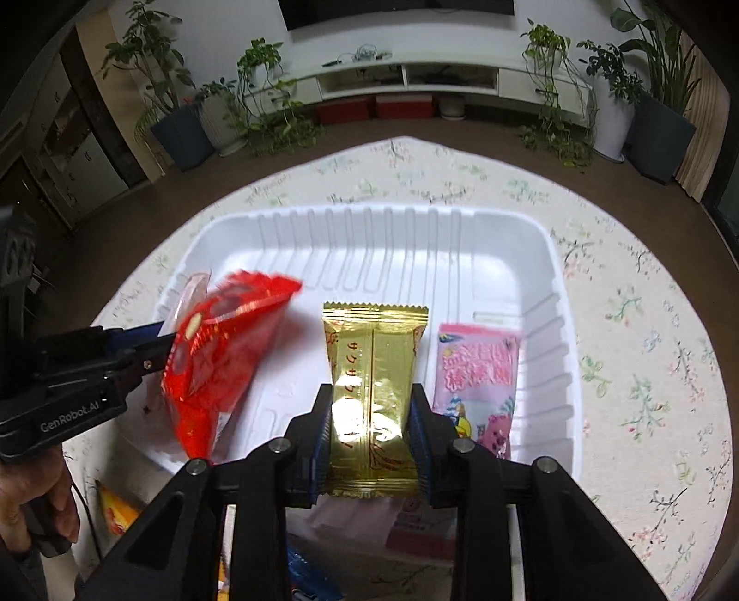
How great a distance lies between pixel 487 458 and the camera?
0.234 ft

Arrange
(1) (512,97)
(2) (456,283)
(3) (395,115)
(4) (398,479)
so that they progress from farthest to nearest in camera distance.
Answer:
1. (3) (395,115)
2. (1) (512,97)
3. (2) (456,283)
4. (4) (398,479)

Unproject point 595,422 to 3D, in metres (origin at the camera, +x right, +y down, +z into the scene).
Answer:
(0.123, 0.056, 0.111)

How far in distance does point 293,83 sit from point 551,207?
1.767 m

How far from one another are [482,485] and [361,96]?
193.0 cm

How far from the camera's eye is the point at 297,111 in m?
1.393

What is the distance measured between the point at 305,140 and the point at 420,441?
1.836 metres

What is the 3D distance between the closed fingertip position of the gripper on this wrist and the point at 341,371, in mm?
21

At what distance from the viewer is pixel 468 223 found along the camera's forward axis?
0.545ft

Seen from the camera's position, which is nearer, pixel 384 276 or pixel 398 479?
pixel 398 479

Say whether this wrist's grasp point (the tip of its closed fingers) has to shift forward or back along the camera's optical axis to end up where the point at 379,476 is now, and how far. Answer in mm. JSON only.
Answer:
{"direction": "back", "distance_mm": 26}

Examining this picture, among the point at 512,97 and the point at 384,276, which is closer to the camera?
the point at 384,276

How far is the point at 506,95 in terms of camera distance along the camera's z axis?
3.205 feet

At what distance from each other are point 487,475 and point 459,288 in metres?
0.125

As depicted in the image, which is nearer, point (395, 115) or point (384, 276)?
point (384, 276)

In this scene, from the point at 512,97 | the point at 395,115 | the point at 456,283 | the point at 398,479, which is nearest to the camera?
the point at 398,479

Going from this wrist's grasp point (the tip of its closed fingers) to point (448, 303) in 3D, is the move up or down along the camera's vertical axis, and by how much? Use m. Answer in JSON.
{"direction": "up", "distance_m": 0.046}

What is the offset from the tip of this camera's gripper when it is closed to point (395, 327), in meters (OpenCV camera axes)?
(0.011, -0.033, 0.005)

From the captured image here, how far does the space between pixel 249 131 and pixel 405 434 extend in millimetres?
2150

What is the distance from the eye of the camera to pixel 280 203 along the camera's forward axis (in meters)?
0.256

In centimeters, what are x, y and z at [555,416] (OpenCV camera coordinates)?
(8.6, 4.5, 10.6)

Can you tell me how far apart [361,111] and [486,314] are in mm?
1839

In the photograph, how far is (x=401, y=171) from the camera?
0.250 metres

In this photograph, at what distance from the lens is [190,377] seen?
11.3 cm

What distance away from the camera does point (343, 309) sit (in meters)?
0.139

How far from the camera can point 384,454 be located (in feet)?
0.346

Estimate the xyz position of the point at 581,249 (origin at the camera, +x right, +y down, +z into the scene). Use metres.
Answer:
(0.163, -0.055, 0.169)
